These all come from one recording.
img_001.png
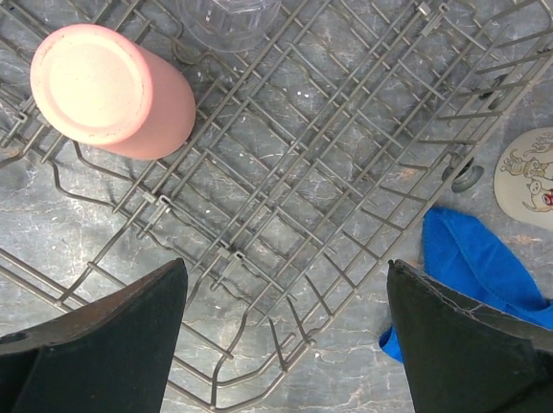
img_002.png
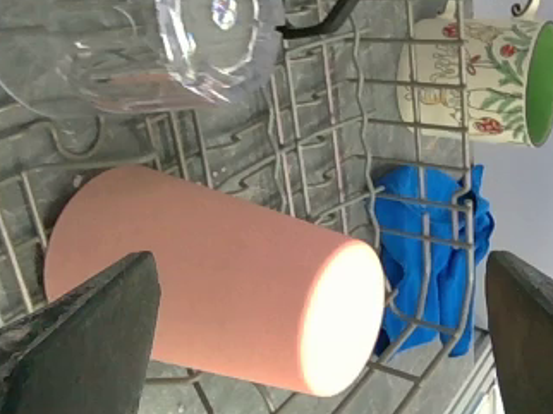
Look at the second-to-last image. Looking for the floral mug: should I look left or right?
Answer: right
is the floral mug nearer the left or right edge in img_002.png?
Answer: right
